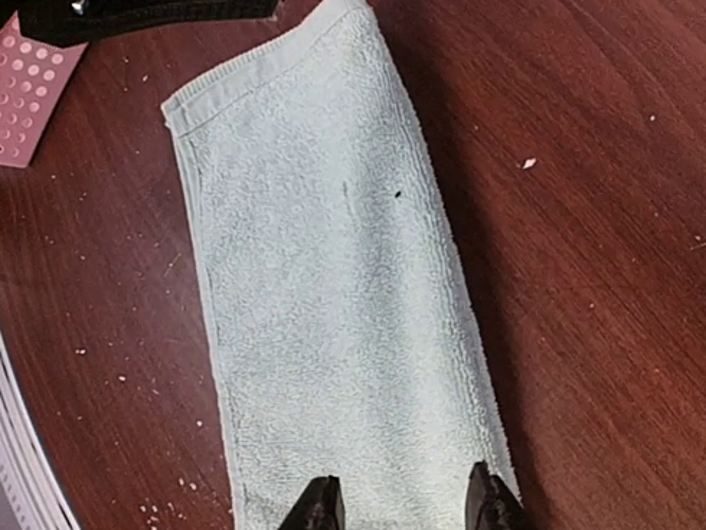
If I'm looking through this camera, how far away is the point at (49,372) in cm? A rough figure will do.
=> The camera is 33 cm from the point at (49,372).
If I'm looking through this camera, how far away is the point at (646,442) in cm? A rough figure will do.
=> The camera is 15 cm from the point at (646,442).
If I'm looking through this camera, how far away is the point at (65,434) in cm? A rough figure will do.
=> The camera is 32 cm from the point at (65,434).
